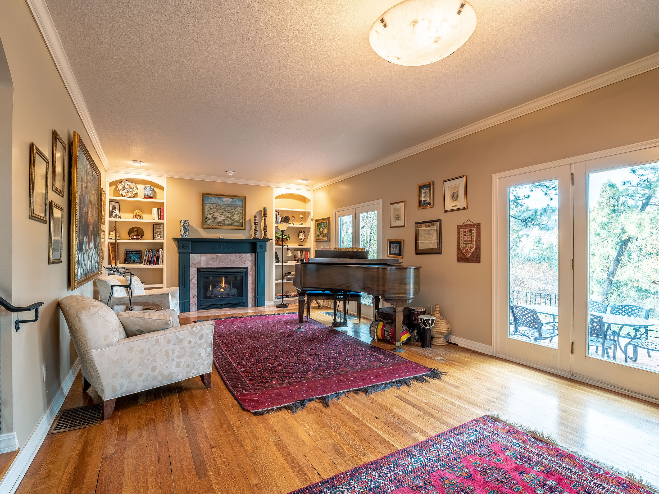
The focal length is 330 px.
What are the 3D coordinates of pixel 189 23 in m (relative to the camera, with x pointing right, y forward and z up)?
(-0.90, 2.07, 1.43)

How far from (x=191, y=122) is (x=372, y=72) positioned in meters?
2.15

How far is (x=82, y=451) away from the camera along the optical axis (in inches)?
71.4

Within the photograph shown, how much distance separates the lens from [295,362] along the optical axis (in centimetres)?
331

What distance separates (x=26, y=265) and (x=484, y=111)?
403 cm

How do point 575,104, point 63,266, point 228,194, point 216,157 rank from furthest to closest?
point 228,194, point 216,157, point 575,104, point 63,266

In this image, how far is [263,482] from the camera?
5.33 ft

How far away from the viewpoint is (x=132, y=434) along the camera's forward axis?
2005 millimetres

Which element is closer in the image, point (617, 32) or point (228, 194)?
point (617, 32)

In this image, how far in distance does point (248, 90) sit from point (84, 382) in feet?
9.26

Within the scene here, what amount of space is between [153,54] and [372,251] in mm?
4092

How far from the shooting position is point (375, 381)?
2.88 m

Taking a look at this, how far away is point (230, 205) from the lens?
21.7 ft

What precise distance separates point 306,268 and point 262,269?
249cm

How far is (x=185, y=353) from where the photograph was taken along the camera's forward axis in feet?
8.17

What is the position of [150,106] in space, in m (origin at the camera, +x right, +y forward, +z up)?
(-1.80, 3.22, 1.41)

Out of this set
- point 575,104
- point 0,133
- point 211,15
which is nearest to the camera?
point 0,133

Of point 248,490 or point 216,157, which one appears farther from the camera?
point 216,157

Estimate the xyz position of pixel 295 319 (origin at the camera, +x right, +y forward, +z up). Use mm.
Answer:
(-561, 5332, -1175)

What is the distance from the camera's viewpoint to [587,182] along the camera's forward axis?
298 cm

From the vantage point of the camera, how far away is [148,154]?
484cm

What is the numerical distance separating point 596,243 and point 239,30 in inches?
130

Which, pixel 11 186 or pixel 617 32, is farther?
pixel 617 32
